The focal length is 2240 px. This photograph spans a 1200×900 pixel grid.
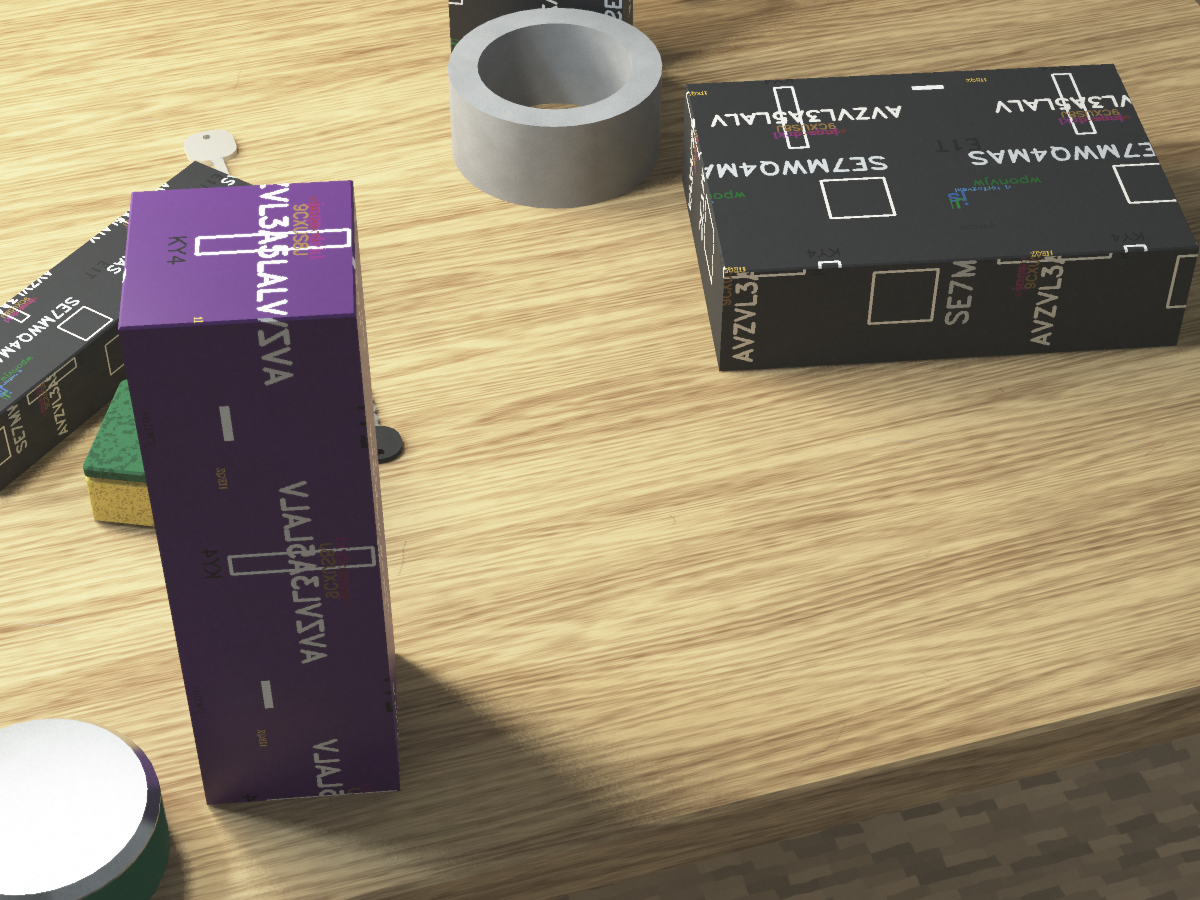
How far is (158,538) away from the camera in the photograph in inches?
28.63

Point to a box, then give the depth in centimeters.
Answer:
(265, 482), 71.5 centimeters

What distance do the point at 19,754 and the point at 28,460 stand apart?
0.19m

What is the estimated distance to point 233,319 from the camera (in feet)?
2.20

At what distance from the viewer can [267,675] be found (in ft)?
2.55

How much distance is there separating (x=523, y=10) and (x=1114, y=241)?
1.111ft

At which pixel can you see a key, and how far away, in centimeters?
[211, 148], 112.1 centimeters

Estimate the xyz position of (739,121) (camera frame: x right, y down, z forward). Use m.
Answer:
(0.065, -0.153, 1.045)

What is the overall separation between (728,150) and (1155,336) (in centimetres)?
21.1

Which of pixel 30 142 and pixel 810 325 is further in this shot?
pixel 30 142

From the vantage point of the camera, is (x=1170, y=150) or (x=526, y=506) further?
(x=1170, y=150)

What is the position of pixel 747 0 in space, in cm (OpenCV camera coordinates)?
(8.1, -24.7, 123.0)

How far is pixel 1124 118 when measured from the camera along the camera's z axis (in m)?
1.05

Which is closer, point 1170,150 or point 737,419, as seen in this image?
point 737,419

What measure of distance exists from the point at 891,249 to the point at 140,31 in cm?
46.1

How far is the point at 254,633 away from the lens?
30.00 inches

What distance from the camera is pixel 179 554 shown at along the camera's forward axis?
0.73 m

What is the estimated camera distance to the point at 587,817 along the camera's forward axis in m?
0.82

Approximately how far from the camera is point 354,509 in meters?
0.73
